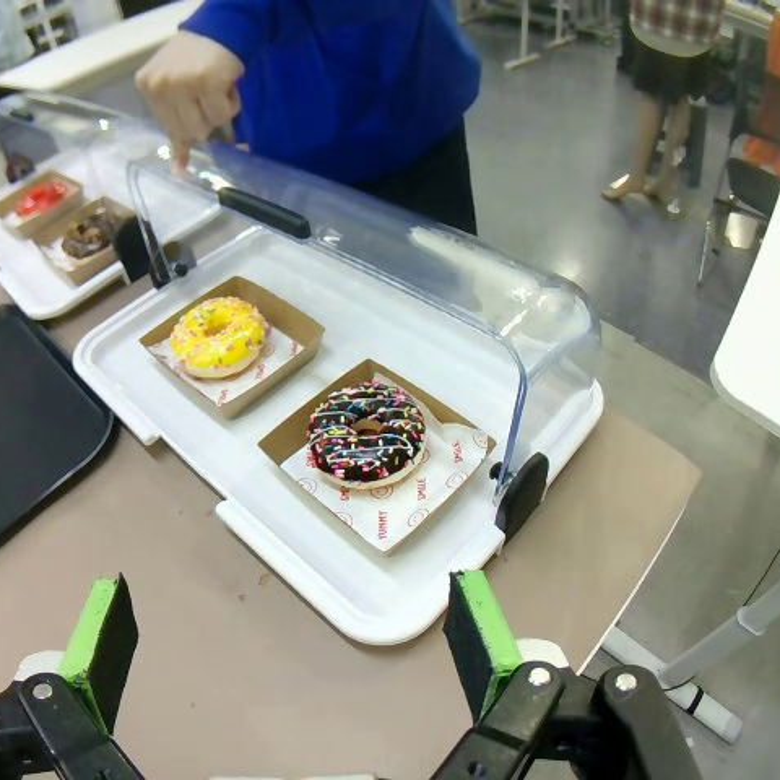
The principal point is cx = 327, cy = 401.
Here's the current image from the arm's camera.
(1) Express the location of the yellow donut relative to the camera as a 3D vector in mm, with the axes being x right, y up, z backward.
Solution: [-101, 61, -548]
